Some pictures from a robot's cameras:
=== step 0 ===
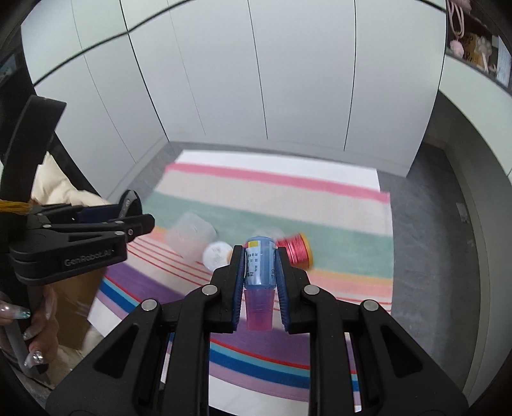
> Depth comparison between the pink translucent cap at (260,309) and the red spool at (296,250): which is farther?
The red spool
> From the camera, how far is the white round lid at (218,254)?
~320 mm
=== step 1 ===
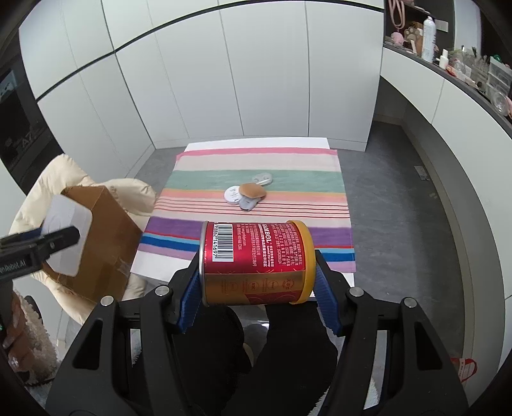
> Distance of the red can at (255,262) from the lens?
~94 mm
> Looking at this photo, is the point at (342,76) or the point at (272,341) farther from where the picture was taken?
The point at (342,76)
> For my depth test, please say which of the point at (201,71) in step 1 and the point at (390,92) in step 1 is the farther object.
The point at (390,92) in step 1
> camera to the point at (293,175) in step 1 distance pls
~565 mm
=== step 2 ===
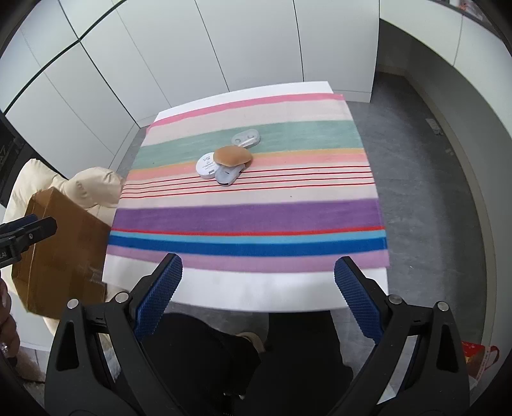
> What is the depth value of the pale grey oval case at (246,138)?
~383 mm
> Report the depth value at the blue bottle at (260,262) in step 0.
~106 mm
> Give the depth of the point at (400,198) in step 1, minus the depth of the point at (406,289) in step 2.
436 mm
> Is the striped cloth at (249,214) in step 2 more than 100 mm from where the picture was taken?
Yes
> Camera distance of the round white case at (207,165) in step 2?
~365 mm
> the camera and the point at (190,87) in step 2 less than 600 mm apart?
No
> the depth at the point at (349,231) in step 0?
~330 mm
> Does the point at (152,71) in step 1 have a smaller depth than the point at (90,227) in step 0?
No
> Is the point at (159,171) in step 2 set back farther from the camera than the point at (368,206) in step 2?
Yes
